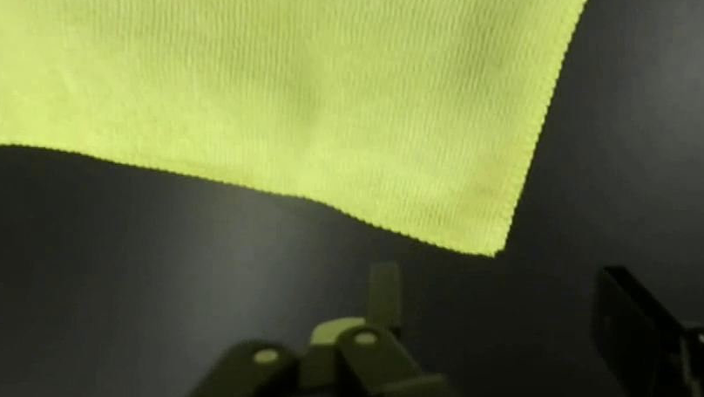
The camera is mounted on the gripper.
**Is pixel (619, 59) less than 10 cm away from where the picture was taken? Return a boolean.**
false

**I want to know how far pixel (214, 295) is from the camera. Roughly is fine. Use a full sentence.**
From the viewpoint of this photo, pixel (214, 295) is 27 cm away.

**How far back is pixel (504, 319) relative to pixel (627, 303), as seen by the camera? Roughly is fine. Use a full sentence.**
The additional distance from the camera to pixel (504, 319), beyond pixel (627, 303), is 12 cm.

**Could you check which is nearer to the camera, pixel (558, 375) or pixel (168, 194)? Use a full sentence.**
Looking at pixel (558, 375) and pixel (168, 194), what sits nearer the lens is pixel (168, 194).

**Distance of pixel (61, 219) relative to pixel (619, 59)? Roughly is fine. Use a full sentence.**
Pixel (61, 219) lies at a distance from pixel (619, 59) of about 21 cm.

